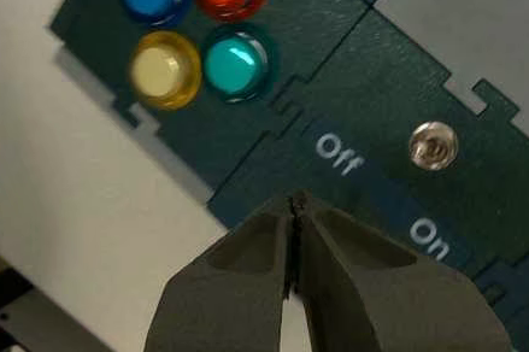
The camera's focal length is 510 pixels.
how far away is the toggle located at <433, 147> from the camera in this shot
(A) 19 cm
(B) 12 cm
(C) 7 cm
(A) 19 cm
